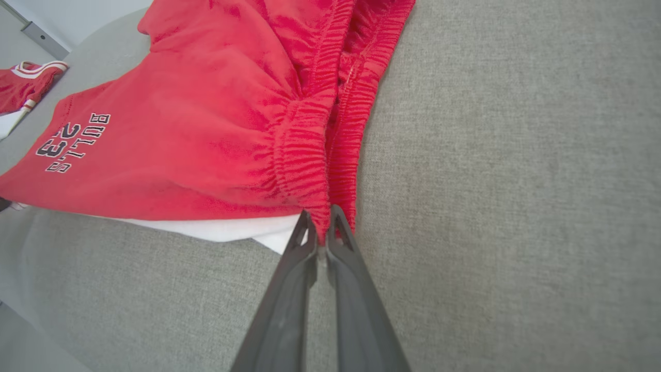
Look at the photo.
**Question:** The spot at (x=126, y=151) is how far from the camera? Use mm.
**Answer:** 163

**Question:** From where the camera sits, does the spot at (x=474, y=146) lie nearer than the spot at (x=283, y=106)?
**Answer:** Yep

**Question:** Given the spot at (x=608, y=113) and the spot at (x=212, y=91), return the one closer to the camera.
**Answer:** spot at (x=608, y=113)

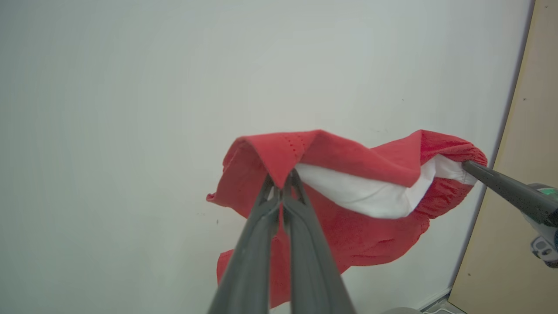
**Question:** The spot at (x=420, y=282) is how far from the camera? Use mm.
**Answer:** 739

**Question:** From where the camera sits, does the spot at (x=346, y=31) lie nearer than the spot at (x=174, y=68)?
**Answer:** Nope

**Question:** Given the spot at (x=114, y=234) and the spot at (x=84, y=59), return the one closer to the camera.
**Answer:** spot at (x=84, y=59)

